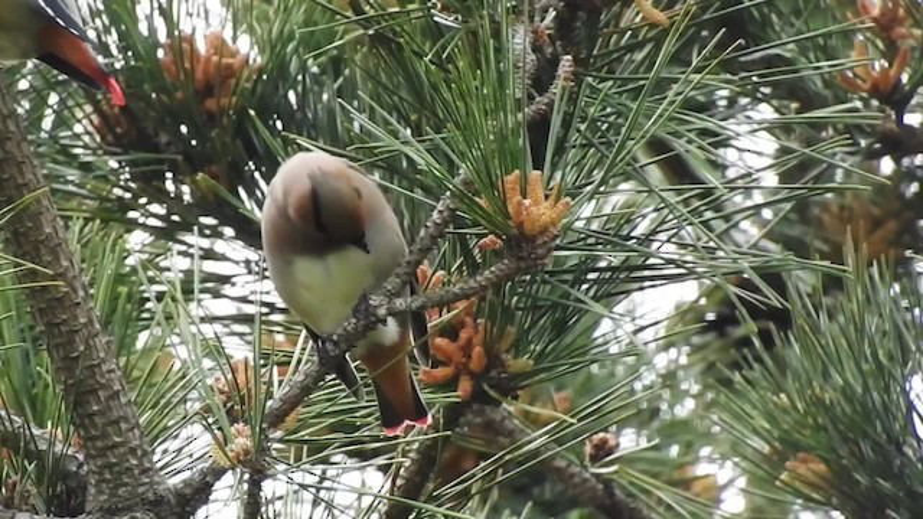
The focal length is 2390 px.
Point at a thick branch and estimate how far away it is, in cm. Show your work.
Location: (387, 310)
Endpoints: (266, 414), (548, 241)
Apparent size = √((548 − 266)² + (414 − 241)²) = 331 px
Actual size ≈ 14.3 cm
Distance = focal length × actual size ÷ apparent size = 2390 × 14.3 ÷ 331 = 103.3 cm
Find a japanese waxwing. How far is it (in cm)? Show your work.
Location: (341, 267)
Endpoints: (297, 154), (404, 426)
Apparent size = √((404 − 297)² + (426 − 154)²) = 292 px
Actual size ≈ 14.9 cm
Distance = focal length × actual size ÷ apparent size = 2390 × 14.9 ÷ 292 = 122.0 cm
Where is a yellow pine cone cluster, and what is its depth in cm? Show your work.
Location: (462, 340)
Endpoints: (418, 267), (480, 372)
Apparent size = √((480 − 418)² + (372 − 267)²) = 122 px
Actual size ≈ 6.1 cm
Distance = focal length × actual size ÷ apparent size = 2390 × 6.1 ÷ 122 = 119.5 cm
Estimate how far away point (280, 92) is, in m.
1.380
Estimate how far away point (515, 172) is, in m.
0.991
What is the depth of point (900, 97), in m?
1.357
